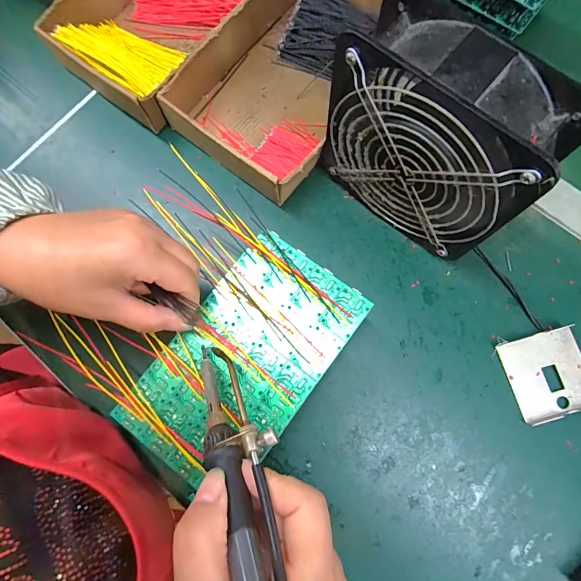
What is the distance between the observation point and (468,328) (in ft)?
1.04

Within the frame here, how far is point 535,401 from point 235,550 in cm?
27.4

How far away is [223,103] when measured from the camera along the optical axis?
1.230 ft

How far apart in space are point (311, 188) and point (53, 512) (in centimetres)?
31.5

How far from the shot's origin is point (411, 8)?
0.745ft

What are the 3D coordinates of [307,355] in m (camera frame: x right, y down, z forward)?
(0.013, 0.047, 0.259)

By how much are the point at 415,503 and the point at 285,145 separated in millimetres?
337

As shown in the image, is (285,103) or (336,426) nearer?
(336,426)

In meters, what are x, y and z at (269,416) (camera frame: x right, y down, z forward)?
(-0.015, 0.088, 0.251)

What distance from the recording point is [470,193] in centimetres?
23.4

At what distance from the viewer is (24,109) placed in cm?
39.2

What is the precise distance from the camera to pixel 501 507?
28.6 centimetres

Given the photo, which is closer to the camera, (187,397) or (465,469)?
(187,397)

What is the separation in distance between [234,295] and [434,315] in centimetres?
17.9

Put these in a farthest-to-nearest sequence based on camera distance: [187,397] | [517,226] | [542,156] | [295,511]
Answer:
[517,226] > [187,397] > [542,156] > [295,511]

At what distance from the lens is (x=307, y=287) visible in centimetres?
27.1

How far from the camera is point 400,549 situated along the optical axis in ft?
0.92

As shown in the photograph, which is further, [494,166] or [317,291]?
[317,291]

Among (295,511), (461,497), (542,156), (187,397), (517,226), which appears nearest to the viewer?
(295,511)

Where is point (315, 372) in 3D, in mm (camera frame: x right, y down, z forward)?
(18, 59, 257)

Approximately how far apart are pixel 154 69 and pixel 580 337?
18.81 inches

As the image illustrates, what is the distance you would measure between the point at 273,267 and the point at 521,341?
222 millimetres

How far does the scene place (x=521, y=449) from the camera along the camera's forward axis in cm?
29.5
